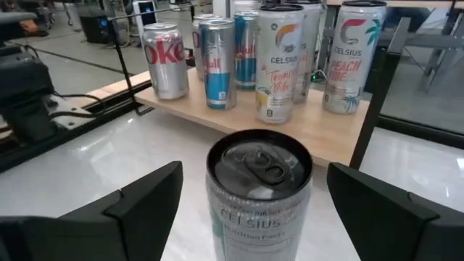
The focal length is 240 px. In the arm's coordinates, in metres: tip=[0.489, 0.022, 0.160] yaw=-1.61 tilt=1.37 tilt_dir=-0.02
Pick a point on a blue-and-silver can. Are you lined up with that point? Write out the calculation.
Blue-and-silver can: at (217, 63)
Where the gripper would land if it went straight down: (259, 193)
Gap right in the image ≈ -0.041 m
Gap up in the image ≈ 0.268 m
Image right, in the arm's axes = (cos(yaw), sin(yaw)) = (cos(-1.61), sin(-1.61)) = (-0.039, -0.999)
Image up, in the arm's axes = (-sin(yaw), cos(yaw)) = (0.999, -0.039)
Move = gap right × image right + gap up × image up = -0.041 × (-0.039, -0.999) + 0.268 × (0.999, -0.039) = (0.269, 0.031) m
Target = tip + move = (0.489, 0.022) + (0.269, 0.031) = (0.758, 0.053) m
Distance to move = √(0.269² + 0.031²) = 0.271 m
Lined up (within 0.02 m)? 0.271 ≥ 0.02, so no
